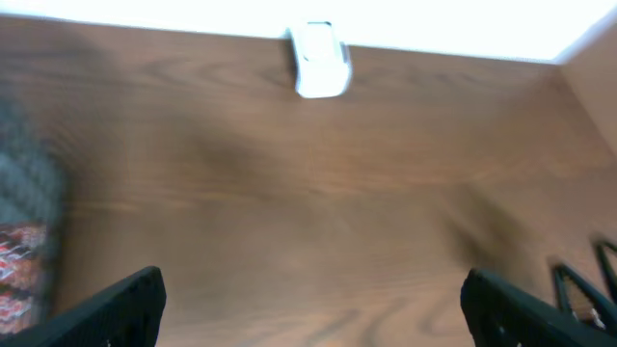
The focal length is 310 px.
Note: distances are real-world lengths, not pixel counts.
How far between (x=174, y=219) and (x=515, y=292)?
17.08 inches

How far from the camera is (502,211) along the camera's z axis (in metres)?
0.613

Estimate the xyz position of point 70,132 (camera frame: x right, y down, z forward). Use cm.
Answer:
(-34.5, -5.9, 44.5)

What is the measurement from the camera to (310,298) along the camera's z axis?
0.442 m

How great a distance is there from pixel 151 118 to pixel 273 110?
19.8 centimetres

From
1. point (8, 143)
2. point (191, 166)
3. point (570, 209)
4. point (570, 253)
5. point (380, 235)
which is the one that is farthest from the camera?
point (570, 209)

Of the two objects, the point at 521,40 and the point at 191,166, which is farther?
the point at 521,40

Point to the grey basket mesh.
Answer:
(28, 183)

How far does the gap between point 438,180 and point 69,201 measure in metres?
0.594

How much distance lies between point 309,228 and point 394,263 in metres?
0.149

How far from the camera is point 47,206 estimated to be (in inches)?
14.52

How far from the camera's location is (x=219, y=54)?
581 mm

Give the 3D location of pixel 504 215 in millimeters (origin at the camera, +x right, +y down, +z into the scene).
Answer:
(380, 82, 611)

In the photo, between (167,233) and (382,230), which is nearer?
(167,233)

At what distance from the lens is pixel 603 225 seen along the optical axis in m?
0.677

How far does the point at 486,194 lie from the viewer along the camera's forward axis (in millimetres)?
621

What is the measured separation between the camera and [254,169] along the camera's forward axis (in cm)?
50.3

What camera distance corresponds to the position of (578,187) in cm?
71.0
